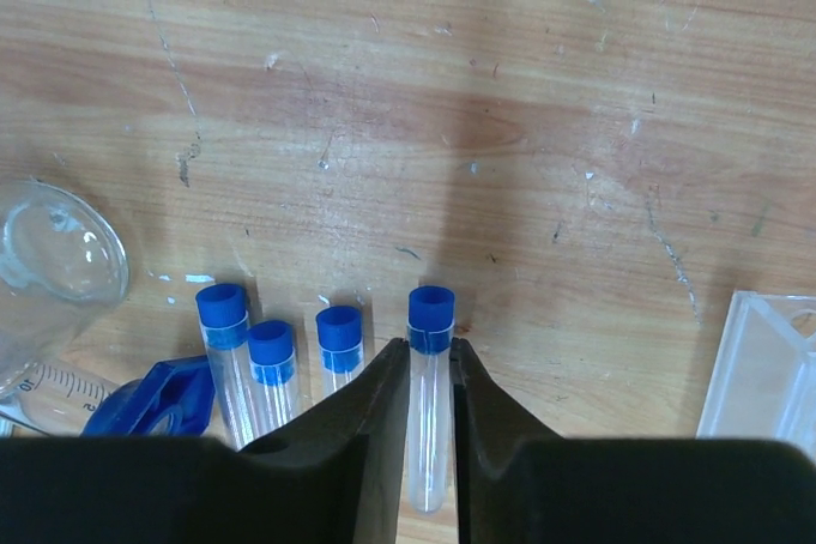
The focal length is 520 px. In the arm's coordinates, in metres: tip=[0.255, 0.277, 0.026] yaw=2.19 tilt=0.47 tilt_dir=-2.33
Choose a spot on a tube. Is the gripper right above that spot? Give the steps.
Tube: at (431, 300)
Going straight down, the gripper lands at: (430, 351)
Error right in the image ≈ 0.001 m
Error up in the image ≈ 0.017 m
Image right, in the arm's axes = (cos(yaw), sin(yaw)) = (cos(2.19), sin(2.19)) = (-0.580, 0.814)
Image up, in the arm's axes = (-sin(yaw), cos(yaw)) = (-0.814, -0.580)
Move = error right · image right + error up · image up = 0.001 · (-0.580, 0.814) + 0.017 · (-0.814, -0.580) = (-0.014, -0.009) m
Target = tip + move = (0.255, 0.277) + (-0.014, -0.009) = (0.241, 0.268) m
Length of the move = √((-0.014)² + (-0.009)²) = 0.017 m
Lined up (within 0.02 m)? 0.017 < 0.02, so yes
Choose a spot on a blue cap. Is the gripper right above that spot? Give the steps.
Blue cap: at (221, 300)
Going straight down, the gripper lands at: (430, 351)
Error right in the image ≈ -0.059 m
Error up in the image ≈ 0.016 m
Image right, in the arm's axes = (cos(yaw), sin(yaw)) = (cos(2.19), sin(2.19)) = (-0.580, 0.814)
Image up, in the arm's axes = (-sin(yaw), cos(yaw)) = (-0.814, -0.580)
Move = error right · image right + error up · image up = -0.059 · (-0.580, 0.814) + 0.016 · (-0.814, -0.580) = (0.021, -0.057) m
Target = tip + move = (0.255, 0.277) + (0.021, -0.057) = (0.276, 0.220) m
Length of the move = √(0.021² + (-0.057)²) = 0.061 m
Lined up (within 0.02 m)? 0.061 ≥ 0.02, so no
